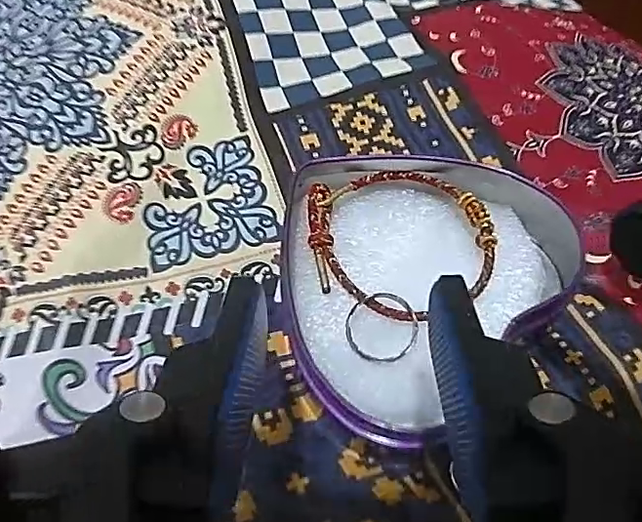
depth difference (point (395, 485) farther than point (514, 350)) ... 8 cm
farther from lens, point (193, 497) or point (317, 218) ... point (317, 218)
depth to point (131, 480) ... 7 cm
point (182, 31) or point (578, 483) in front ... point (578, 483)
